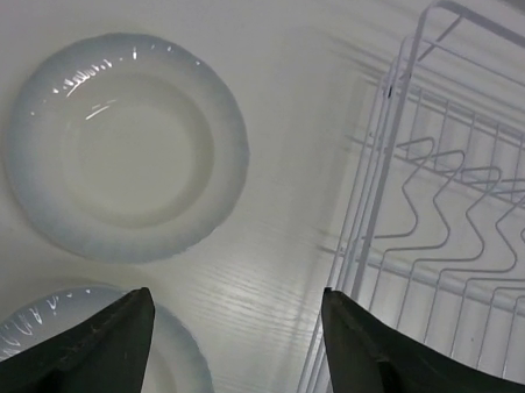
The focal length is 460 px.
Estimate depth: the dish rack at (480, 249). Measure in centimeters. I'd say 45.8 centimeters.
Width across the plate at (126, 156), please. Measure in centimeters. Roughly 19.0 centimeters.
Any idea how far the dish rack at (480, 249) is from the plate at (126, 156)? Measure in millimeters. 352 millimeters
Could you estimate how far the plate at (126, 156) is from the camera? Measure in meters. The depth is 0.377 meters.
